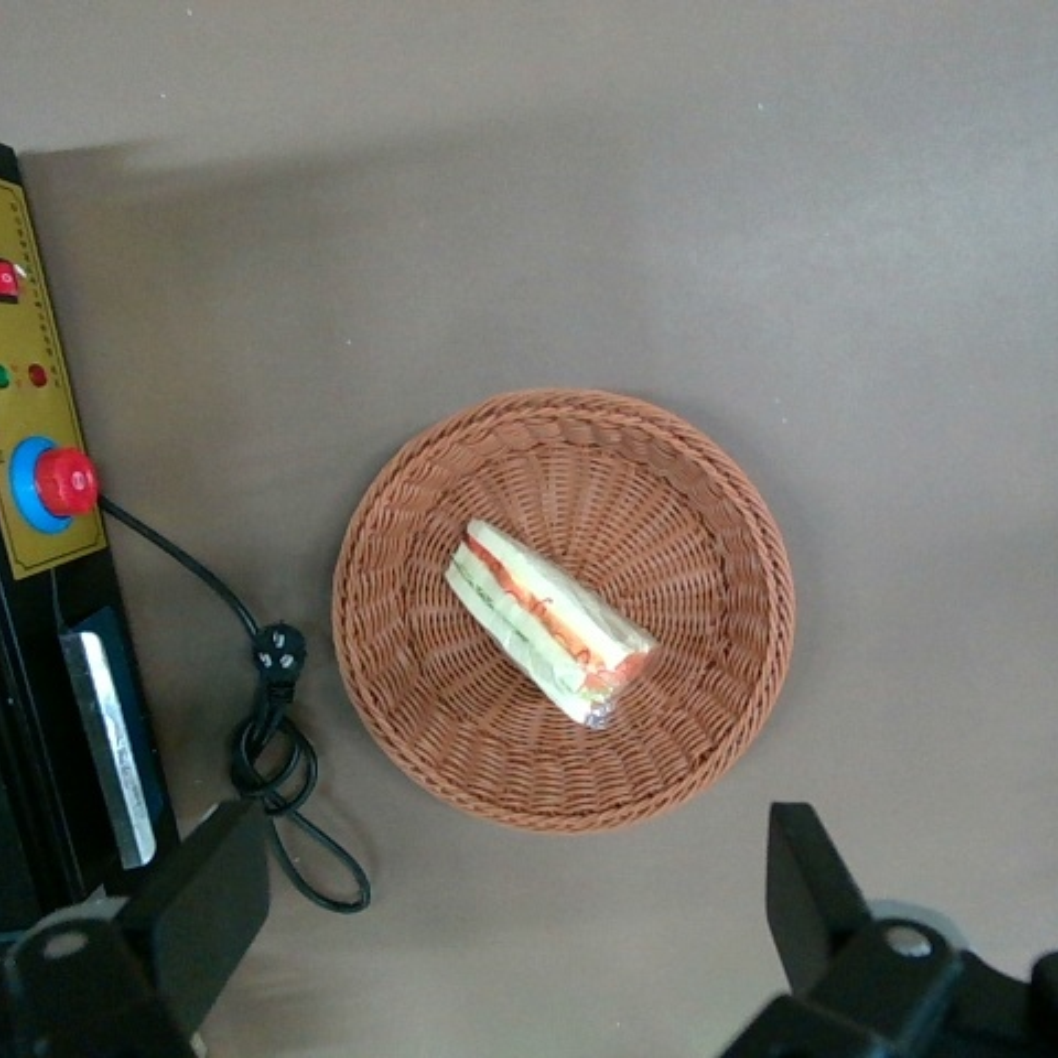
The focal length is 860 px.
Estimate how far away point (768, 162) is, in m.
0.540
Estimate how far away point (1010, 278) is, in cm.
55.5
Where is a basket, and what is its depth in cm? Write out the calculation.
Position in the image: (594, 479)
Opposite edges: (333, 611), (792, 611)
Apparent size = 792 - 333 = 459 px
True size ≈ 28.9 cm
Depth = focal length · true size / apparent size = 860 · 28.9 / 459 = 54.1 cm
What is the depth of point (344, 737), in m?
0.616
